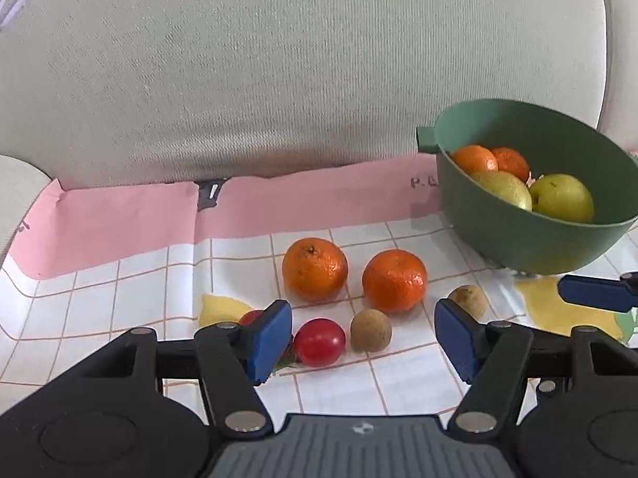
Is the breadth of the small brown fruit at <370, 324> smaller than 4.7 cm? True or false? true
